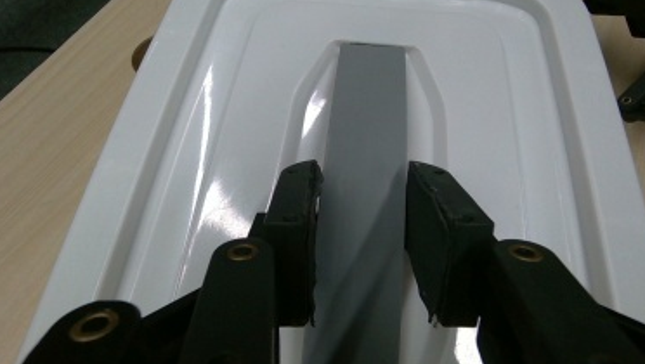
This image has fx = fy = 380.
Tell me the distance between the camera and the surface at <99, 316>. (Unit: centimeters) 5.9
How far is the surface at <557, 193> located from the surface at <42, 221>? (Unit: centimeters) 29.9
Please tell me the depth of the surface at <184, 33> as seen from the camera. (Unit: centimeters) 13.8
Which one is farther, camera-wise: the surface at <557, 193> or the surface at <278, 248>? surface at <557, 193>
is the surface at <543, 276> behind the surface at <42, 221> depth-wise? no
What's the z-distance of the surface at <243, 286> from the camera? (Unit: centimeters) 6.2
